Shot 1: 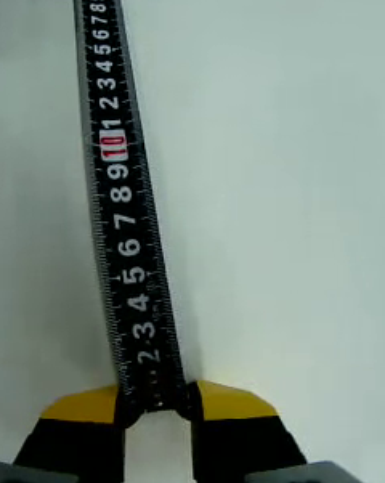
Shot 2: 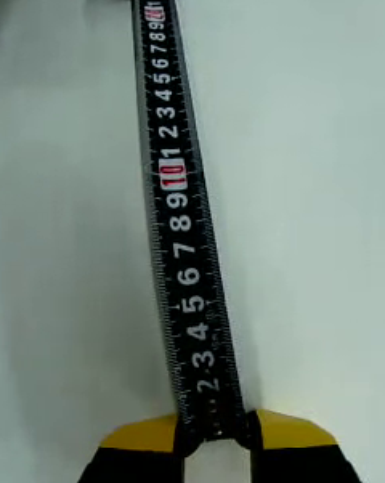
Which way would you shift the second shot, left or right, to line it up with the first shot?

left

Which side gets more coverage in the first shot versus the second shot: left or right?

right

